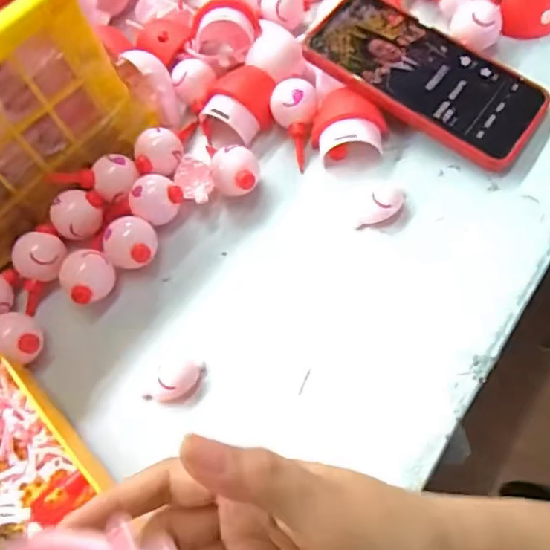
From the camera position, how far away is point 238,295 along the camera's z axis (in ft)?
1.188

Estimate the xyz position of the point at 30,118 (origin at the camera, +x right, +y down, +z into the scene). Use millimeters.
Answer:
(-157, -101, 352)

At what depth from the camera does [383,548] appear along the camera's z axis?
0.189 m

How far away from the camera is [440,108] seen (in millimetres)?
371

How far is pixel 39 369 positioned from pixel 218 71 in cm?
25.5

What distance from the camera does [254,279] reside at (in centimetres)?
36.5

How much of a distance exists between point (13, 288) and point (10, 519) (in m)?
0.149

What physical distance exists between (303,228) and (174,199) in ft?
0.297

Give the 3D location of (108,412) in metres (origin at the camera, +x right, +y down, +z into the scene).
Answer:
(-0.102, 0.084, 0.337)

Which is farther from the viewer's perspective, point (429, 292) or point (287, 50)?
point (287, 50)

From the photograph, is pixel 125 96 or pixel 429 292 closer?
pixel 429 292

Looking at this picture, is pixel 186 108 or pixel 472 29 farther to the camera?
pixel 186 108

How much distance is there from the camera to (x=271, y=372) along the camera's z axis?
0.335 meters

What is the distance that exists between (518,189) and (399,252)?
0.089 metres

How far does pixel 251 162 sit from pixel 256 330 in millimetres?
116

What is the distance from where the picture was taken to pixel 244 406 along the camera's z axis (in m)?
0.326

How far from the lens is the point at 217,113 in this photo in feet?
1.306

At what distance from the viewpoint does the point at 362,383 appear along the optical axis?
1.057 feet

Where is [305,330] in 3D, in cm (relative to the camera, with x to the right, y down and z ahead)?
(1.9, 3.5, 34.5)

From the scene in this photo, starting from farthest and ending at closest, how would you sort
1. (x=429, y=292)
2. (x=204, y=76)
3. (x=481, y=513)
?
(x=204, y=76) → (x=429, y=292) → (x=481, y=513)

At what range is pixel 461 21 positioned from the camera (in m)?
0.397

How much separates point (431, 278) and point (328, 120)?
0.437 ft

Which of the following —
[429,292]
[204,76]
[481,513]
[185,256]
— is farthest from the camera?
[204,76]
